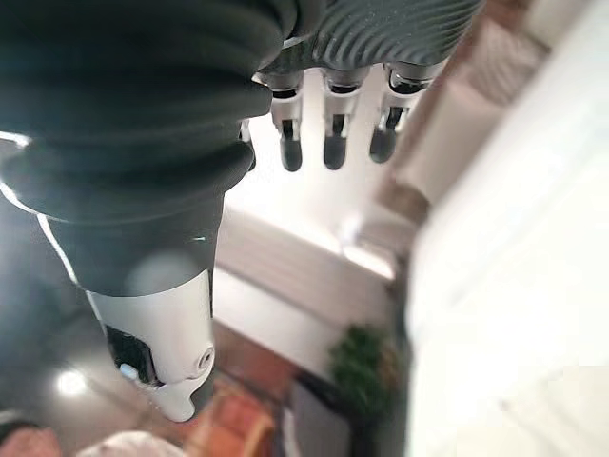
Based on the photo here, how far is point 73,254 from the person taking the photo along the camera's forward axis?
2.75 inches

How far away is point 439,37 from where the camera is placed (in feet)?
0.262

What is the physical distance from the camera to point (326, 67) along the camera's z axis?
0.279 ft

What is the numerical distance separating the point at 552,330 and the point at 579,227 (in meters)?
0.210

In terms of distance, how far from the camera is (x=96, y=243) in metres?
0.065

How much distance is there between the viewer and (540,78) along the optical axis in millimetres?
973

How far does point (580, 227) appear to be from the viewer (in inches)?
22.62

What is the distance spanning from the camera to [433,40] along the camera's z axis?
0.080 m

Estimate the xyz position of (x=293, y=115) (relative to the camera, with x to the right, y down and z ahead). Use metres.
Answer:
(0.001, -0.063, 0.149)

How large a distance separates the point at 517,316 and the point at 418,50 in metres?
0.751

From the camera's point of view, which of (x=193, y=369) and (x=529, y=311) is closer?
(x=193, y=369)

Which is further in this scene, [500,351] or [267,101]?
[500,351]

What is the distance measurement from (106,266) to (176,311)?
1.21 inches

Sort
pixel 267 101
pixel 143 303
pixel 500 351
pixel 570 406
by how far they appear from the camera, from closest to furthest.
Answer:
pixel 267 101 < pixel 143 303 < pixel 570 406 < pixel 500 351

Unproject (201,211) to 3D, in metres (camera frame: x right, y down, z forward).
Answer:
(-0.021, -0.007, 0.068)

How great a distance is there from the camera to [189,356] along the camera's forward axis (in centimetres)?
9.4

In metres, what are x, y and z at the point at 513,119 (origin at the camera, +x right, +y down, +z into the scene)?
(0.785, -0.435, 1.069)

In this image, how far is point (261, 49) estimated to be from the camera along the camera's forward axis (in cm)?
5.3

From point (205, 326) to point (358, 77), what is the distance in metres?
0.109

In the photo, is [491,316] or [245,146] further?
[491,316]

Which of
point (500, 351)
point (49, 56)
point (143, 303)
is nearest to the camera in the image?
point (49, 56)
